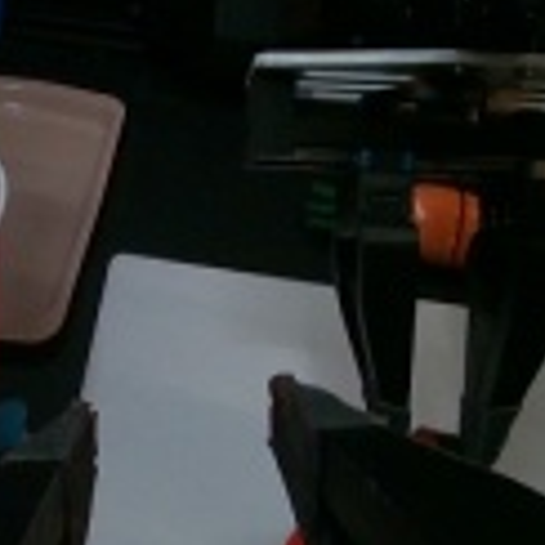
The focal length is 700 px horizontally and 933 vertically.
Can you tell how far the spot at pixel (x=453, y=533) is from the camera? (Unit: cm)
Approx. 8.7 cm
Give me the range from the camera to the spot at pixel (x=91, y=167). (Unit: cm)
Approx. 46.3 cm
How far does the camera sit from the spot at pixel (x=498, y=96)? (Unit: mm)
Approx. 244 mm
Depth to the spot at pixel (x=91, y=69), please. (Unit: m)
Approx. 0.552 m
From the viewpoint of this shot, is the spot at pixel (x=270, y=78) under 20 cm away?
No
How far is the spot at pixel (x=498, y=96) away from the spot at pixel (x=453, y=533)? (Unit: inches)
Approx. 7.0 in
